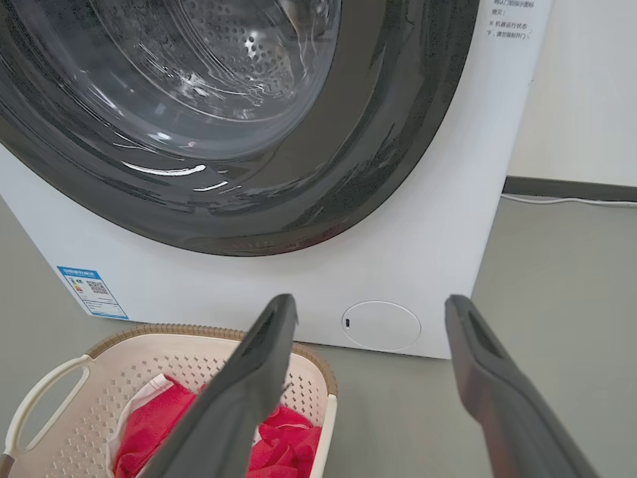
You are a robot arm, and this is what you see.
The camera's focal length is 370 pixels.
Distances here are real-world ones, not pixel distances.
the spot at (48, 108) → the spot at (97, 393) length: 324 mm.
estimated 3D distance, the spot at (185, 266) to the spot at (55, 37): 286 mm.
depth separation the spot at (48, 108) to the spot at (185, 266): 115 mm.
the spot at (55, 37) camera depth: 413 mm.
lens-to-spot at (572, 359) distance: 506 mm.
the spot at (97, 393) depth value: 460 mm.
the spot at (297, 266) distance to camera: 497 mm.
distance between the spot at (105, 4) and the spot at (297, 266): 335 mm.
